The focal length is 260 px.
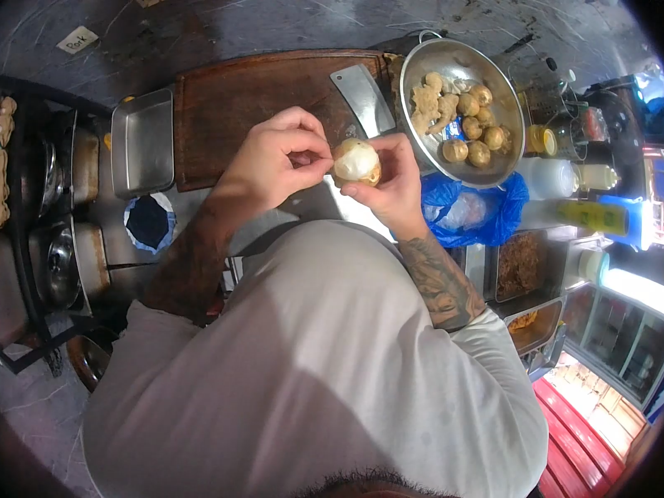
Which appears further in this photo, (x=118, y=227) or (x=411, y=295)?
(x=118, y=227)

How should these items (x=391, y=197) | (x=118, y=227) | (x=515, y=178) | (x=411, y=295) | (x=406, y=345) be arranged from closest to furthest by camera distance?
(x=406, y=345)
(x=391, y=197)
(x=411, y=295)
(x=515, y=178)
(x=118, y=227)

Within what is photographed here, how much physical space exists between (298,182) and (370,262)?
0.470ft

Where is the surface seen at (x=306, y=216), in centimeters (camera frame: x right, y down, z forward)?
(-5.8, -7.3, 57.7)

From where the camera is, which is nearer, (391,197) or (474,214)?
(391,197)

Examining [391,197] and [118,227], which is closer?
[391,197]

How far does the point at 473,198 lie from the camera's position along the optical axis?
0.553m

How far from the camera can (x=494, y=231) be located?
511mm

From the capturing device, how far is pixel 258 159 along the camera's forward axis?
8.46 inches

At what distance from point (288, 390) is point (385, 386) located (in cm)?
8.3

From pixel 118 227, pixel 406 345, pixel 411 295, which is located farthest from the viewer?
pixel 118 227

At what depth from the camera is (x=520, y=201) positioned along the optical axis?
464 millimetres

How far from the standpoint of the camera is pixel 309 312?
247 millimetres

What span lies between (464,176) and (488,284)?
35.1cm

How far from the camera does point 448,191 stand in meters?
0.434

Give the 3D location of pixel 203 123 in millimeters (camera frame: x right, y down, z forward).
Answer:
(-280, -277, 459)

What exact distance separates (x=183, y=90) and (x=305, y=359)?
601 mm

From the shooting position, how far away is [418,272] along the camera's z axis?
0.347m

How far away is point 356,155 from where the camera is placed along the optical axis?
254 mm

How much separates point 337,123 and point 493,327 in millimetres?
491

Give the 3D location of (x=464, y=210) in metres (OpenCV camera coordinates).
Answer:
(0.312, -0.087, 0.538)

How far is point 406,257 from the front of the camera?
0.343 meters

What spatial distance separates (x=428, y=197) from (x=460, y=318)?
23.1 cm
